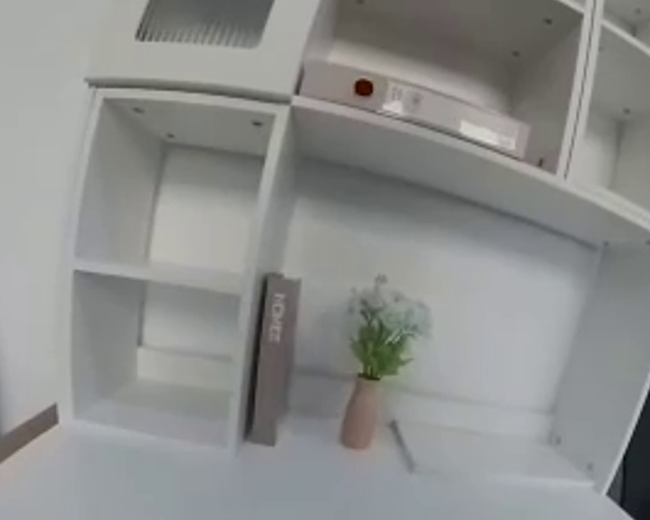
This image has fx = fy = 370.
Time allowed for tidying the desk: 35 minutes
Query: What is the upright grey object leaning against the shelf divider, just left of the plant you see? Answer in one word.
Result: Book
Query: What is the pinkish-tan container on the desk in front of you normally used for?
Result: It is normally used for holding flowers.
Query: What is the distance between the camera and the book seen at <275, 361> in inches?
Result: 22.3 inches
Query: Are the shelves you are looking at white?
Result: Yes, the shelves are white.
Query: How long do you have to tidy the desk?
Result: You have 35 minutes to tidy the desk.
